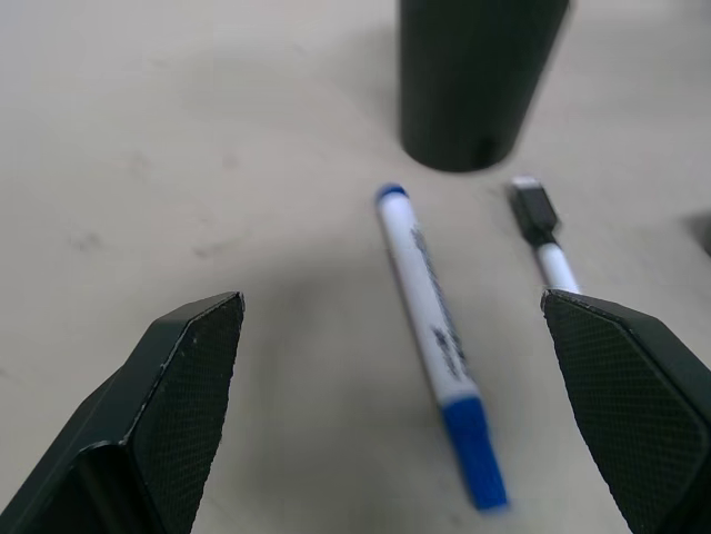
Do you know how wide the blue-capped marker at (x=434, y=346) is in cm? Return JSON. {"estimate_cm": 1.3}
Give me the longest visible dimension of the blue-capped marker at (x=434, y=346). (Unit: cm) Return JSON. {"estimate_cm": 12.1}
